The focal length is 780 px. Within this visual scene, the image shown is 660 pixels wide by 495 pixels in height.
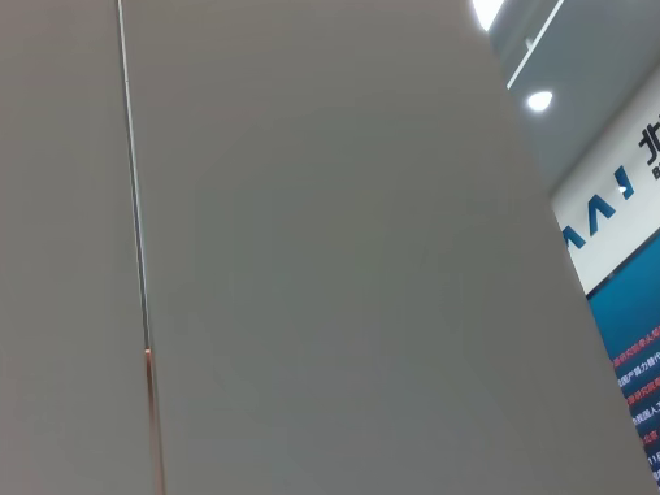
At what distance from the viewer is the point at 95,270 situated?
1.912 ft

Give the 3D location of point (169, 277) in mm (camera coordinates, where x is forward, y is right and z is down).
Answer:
(598, -120, 23)

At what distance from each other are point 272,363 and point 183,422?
3.12 inches

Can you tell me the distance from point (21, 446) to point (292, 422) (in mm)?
179

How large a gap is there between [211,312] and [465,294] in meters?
0.23

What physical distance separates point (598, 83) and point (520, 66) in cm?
69.5

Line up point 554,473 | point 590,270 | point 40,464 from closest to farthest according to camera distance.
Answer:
point 40,464, point 554,473, point 590,270

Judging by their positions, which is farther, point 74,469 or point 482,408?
point 482,408

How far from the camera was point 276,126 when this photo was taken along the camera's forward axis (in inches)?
27.86

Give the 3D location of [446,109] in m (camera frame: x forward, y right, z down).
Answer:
(0.791, 0.117, -0.139)

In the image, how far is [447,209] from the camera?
72.4 cm

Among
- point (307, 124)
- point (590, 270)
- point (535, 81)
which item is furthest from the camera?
point (590, 270)

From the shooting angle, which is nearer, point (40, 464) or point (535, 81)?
point (40, 464)

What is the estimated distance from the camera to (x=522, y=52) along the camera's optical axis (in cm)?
619.9

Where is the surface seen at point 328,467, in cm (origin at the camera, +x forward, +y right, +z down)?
(56.2, -0.1, 15.7)

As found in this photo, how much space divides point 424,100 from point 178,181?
0.904ft

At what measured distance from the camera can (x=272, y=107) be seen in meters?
0.72

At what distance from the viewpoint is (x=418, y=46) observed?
0.82 metres

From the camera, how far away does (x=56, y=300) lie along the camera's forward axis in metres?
0.56

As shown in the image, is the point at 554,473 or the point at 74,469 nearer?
the point at 74,469

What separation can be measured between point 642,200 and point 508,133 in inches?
260.71

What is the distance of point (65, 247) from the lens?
0.58 m

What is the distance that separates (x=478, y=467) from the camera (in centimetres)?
60.4
